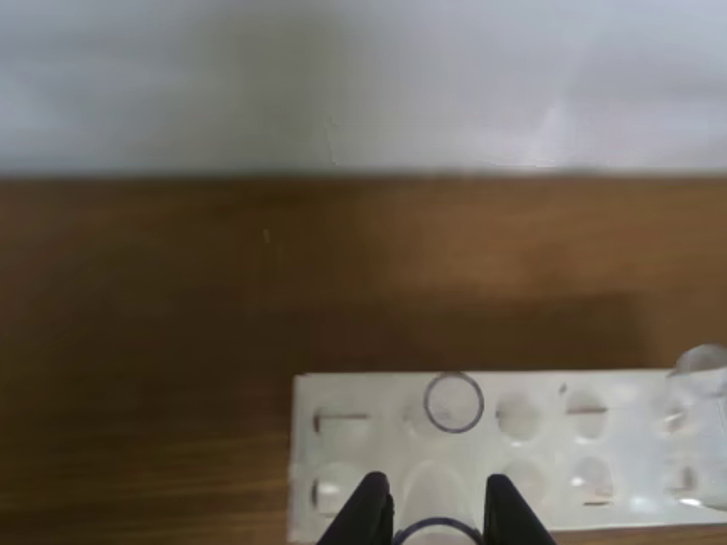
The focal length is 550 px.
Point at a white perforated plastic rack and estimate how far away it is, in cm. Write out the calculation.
Pixel: (628, 447)
Endpoints: (547, 372), (555, 529)
Span in the image = √((555 - 547)² + (529 - 372)²) = 157 px
Actual span ≈ 5.2 cm
Depth = focal length × actual span / span in the image = 550 × 5.2 / 157 = 18.2 cm
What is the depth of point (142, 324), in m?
0.273
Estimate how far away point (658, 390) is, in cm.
19.4
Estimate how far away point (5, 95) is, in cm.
24.5
